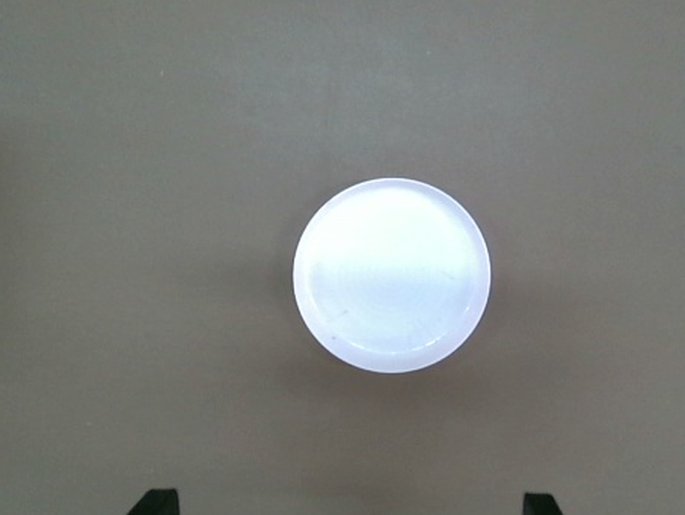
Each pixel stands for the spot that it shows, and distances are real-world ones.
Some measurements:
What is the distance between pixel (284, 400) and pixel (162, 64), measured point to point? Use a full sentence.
Going straight from pixel (284, 400) to pixel (162, 64) covers 13 inches.
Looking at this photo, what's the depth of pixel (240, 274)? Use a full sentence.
Measured from the camera, pixel (240, 274) is 22 inches away.
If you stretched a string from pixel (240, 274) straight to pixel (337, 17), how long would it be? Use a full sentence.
From pixel (240, 274) to pixel (337, 17) it is 10 inches.
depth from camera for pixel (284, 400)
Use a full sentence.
Looking through the camera, pixel (284, 400) is about 23 inches away.
